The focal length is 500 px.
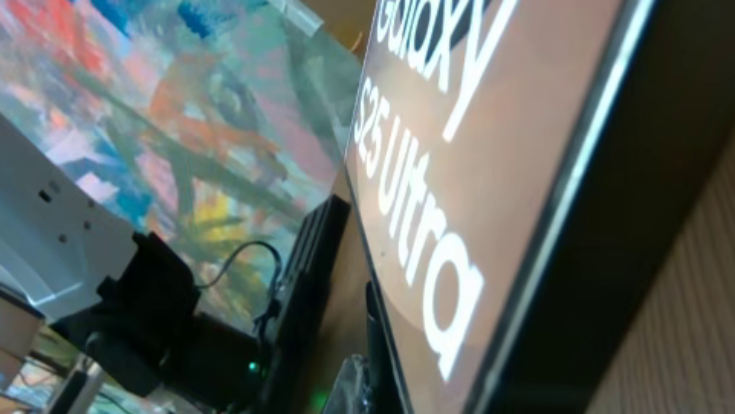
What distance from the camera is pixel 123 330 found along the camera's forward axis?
0.33 meters

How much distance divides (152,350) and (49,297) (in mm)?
75

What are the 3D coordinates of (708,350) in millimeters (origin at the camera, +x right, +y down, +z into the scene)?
(116, 49, 165)

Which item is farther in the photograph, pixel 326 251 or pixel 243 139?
pixel 243 139

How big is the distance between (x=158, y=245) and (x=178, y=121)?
2.503 ft

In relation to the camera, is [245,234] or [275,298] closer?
[275,298]

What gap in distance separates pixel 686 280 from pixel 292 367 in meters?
0.30

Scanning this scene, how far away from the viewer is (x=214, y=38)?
0.88 m

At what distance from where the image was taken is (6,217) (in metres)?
0.28

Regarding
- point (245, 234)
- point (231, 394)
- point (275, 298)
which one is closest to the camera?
point (231, 394)

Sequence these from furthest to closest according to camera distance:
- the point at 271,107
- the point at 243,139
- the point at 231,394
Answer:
the point at 243,139
the point at 271,107
the point at 231,394

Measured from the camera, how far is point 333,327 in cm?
40.1

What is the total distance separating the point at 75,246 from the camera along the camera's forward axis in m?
0.31

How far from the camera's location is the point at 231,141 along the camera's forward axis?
105.6 centimetres

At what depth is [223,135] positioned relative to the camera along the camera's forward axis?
105.1 centimetres

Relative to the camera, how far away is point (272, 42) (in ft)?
2.82

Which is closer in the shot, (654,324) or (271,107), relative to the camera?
(654,324)

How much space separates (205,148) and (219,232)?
0.960 ft

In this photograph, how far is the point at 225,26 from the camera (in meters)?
0.86

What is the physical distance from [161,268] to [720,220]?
1.101ft

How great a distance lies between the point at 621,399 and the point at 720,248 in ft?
0.22

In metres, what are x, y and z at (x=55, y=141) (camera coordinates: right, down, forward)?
(-0.743, -0.157, 1.185)

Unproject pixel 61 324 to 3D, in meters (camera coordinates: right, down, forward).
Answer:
(-0.195, 0.075, 0.316)
